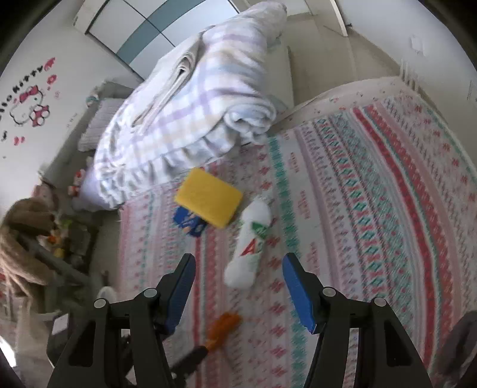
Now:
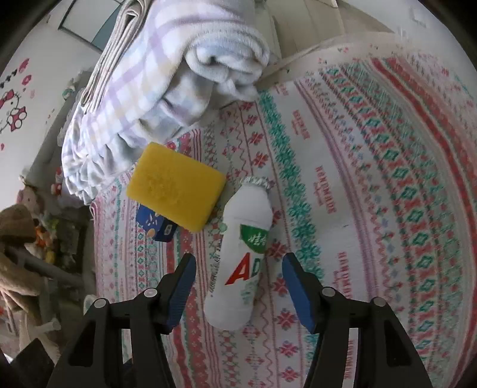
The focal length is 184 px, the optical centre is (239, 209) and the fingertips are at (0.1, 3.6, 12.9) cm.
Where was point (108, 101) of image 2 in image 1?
[157, 129]
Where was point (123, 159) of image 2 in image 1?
[165, 175]
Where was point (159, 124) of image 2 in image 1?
[197, 153]
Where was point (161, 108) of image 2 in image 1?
[201, 143]
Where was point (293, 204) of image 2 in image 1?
[285, 213]
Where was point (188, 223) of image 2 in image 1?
[217, 222]
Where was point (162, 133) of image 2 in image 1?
[198, 160]
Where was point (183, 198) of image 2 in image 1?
[216, 206]
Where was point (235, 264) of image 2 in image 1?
[245, 245]
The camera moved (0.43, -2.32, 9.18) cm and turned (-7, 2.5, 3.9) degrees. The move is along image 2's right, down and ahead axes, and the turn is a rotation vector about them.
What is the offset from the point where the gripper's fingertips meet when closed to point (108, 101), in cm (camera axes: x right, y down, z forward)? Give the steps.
In image 1: (157, 129)
Lens distortion: too large to triangulate
Depth by eye ≈ 16.2 cm
Right of the camera ≈ -17.0 cm
Down from the camera ≈ -14.0 cm
Offset = (right, down, depth) − fingertips = (-17.0, -14.0, 16.2) − (0.1, 3.6, 12.9) = (-17.1, -17.6, 3.3) cm
Would closing now pinch that exact spot? no
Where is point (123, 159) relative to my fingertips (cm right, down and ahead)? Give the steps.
In image 1: (165, 175)
Lens distortion: too large to triangulate
Depth by eye ≈ 21.7 cm
Right of the camera ≈ -16.6 cm
Down from the camera ≈ -7.2 cm
Offset = (right, down, depth) − fingertips = (-16.6, -7.2, 21.7) − (0.1, 3.6, 12.9) = (-16.7, -10.8, 8.8) cm
Would closing now pinch that exact spot? no
